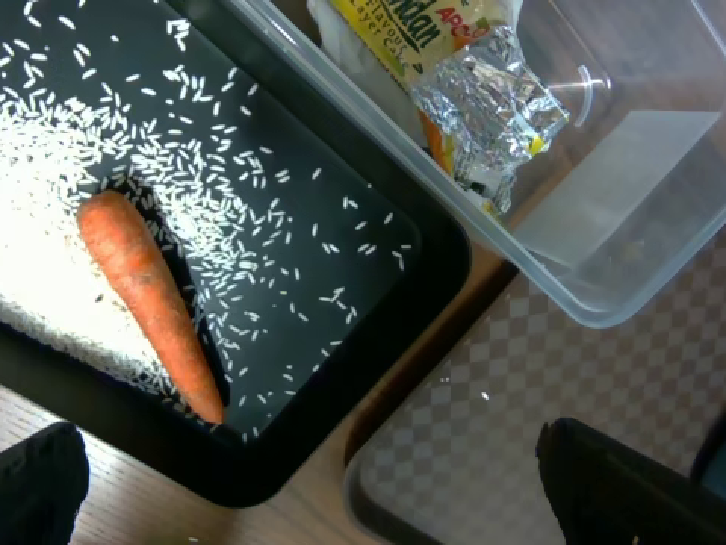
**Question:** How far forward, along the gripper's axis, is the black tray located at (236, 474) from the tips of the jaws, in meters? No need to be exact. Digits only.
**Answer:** 0.13

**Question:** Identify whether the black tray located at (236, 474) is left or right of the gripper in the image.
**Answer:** left

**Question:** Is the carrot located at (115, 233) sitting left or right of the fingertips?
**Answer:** left

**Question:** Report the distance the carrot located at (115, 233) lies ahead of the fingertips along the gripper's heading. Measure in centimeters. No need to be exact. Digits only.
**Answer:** 13

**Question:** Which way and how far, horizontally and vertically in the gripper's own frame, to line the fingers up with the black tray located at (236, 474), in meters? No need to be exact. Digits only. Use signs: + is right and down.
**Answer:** (-0.04, 0.15)

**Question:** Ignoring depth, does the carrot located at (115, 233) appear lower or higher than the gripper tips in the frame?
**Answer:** higher

